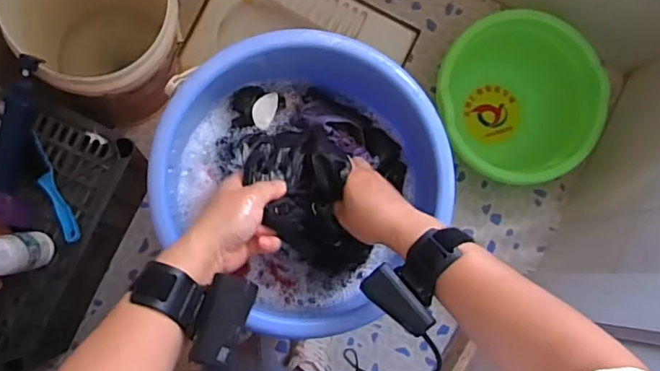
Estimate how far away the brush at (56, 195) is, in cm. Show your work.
Opposite edges: (32, 132), (79, 239)
Physical size parallel to the image plane ≈ 22.3 cm
Size in the image = √((79 - 32)² + (239 - 132)²) = 117 px
Focal length ≈ 530 px
Distance from the camera = focal length · physical size / size in the image = 530 · 22.3 / 117 = 101.0 cm
